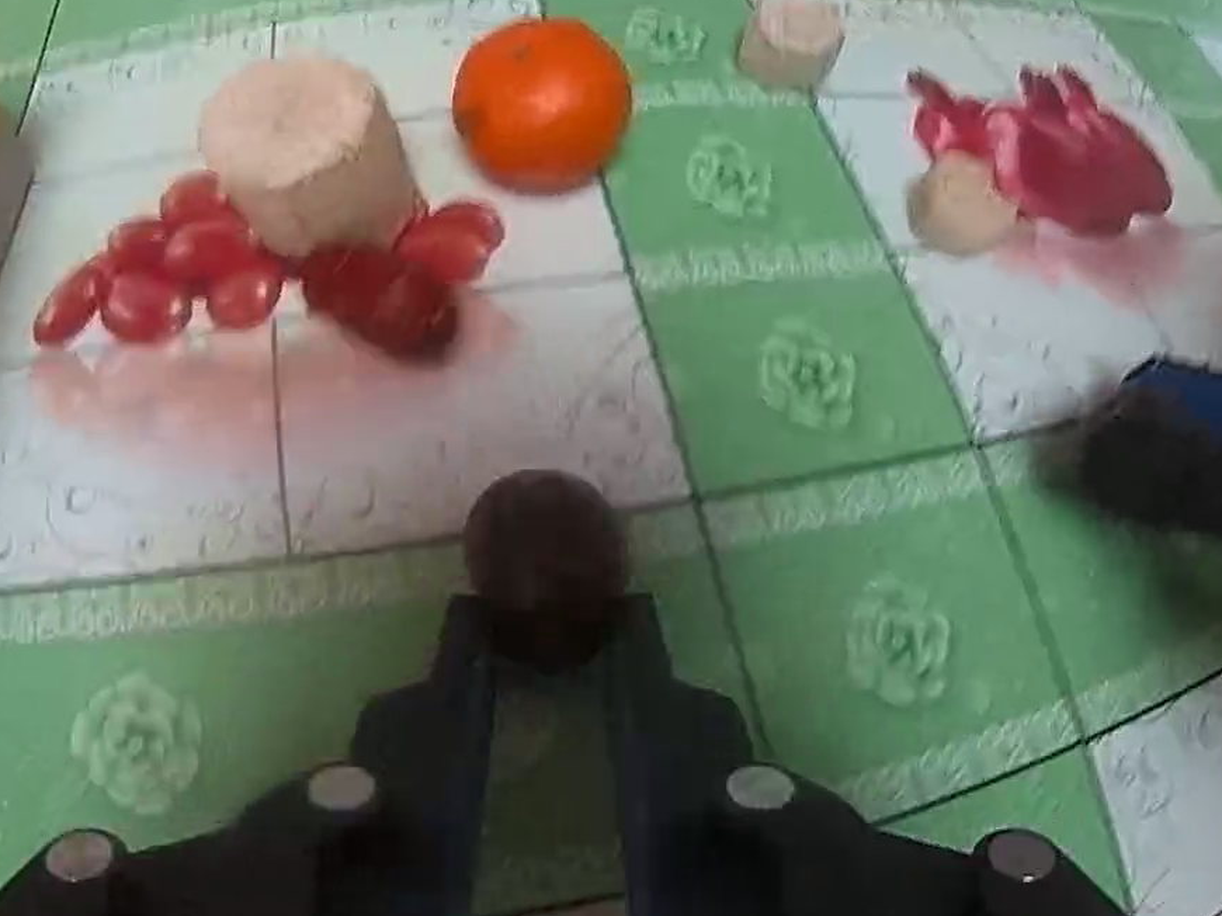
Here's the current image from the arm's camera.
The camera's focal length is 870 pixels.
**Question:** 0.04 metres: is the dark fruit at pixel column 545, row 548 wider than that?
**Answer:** No

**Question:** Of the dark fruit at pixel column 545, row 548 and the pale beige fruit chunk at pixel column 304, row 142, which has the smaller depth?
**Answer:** The dark fruit

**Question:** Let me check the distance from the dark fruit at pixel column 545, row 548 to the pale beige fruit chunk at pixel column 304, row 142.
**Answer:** ~0.081 metres

